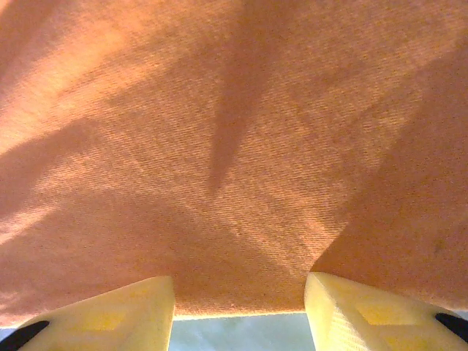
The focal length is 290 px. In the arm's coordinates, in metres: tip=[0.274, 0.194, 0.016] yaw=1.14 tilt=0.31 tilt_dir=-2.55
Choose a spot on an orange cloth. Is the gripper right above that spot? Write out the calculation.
Orange cloth: at (228, 146)
Spot straight below the gripper: (241, 287)
Gap right in the picture ≈ -0.003 m
Gap up in the picture ≈ 0.046 m
Picture right, in the arm's axes = (cos(yaw), sin(yaw)) = (cos(1.14), sin(1.14)) = (0.418, 0.909)
Picture up, in the arm's axes = (-sin(yaw), cos(yaw)) = (-0.909, 0.418)
Move = gap right * picture right + gap up * picture up = -0.003 * (0.418, 0.909) + 0.046 * (-0.909, 0.418) = (-0.043, 0.017) m
New position = tip + move = (0.274, 0.194) + (-0.043, 0.017) = (0.231, 0.211) m
Length of the move = sqrt((-0.043)^2 + 0.017^2) = 0.046 m
Lined up (within 0.02 m)? 0.046 >= 0.02, so no
